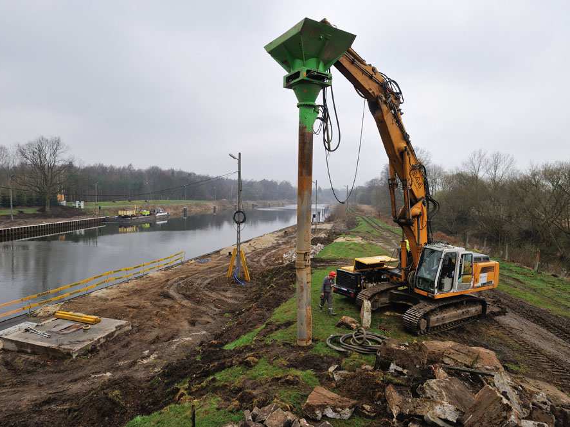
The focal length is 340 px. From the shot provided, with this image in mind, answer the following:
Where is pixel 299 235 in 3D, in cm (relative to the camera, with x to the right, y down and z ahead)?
(34, 51, 773)

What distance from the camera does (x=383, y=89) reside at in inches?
395

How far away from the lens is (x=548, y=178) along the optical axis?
28971mm

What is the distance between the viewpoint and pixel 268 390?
6.29 meters

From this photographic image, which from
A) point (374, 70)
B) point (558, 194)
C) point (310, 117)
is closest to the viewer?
point (310, 117)

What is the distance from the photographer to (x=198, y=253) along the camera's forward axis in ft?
115

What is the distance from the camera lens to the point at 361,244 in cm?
2809

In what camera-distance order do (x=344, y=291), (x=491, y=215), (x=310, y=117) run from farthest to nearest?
(x=491, y=215) → (x=344, y=291) → (x=310, y=117)

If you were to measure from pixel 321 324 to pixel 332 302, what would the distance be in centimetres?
166

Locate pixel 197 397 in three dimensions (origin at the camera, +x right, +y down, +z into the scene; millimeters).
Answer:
(-1704, 3606, 6697)

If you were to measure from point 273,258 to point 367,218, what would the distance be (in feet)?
135

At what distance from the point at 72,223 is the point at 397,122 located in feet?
198

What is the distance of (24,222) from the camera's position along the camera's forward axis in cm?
5142

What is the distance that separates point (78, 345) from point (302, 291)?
7810 mm

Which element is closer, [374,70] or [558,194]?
[374,70]

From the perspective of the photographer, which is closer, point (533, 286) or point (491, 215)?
point (533, 286)

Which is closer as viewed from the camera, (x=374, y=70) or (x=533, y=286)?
(x=374, y=70)

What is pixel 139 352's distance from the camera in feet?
34.7

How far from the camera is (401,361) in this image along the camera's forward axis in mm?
6445

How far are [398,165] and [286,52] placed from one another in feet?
16.9

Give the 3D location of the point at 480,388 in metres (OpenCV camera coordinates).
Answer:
(3.38, 3.02, 5.91)

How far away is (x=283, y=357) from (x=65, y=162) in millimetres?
74800

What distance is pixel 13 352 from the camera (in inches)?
432
